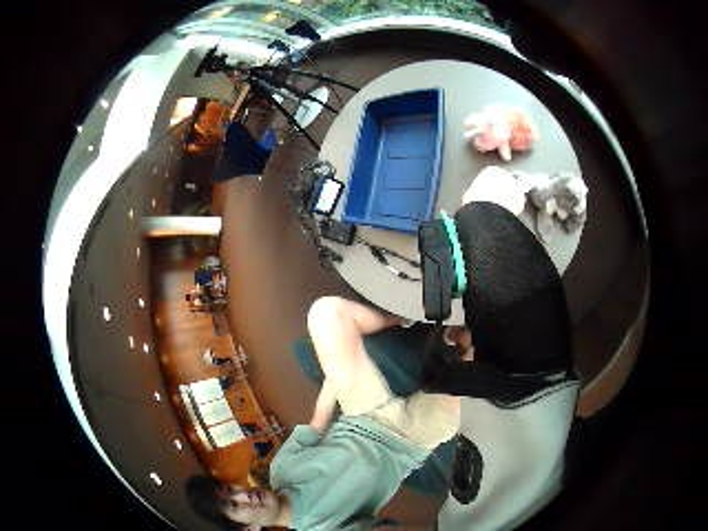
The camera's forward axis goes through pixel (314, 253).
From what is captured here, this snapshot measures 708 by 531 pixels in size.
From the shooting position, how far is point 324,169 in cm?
54.8

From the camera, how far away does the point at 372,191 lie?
1.559 feet
